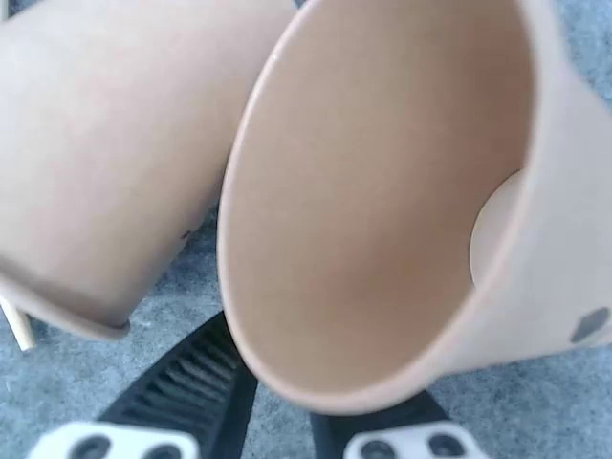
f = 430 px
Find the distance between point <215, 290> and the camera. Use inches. 5.8 in
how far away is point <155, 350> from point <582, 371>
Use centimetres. 13.9 cm
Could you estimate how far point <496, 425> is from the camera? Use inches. 5.3 in
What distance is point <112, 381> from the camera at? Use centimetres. 14.4 cm
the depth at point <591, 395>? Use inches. 5.4 in
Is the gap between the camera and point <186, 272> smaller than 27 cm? Yes
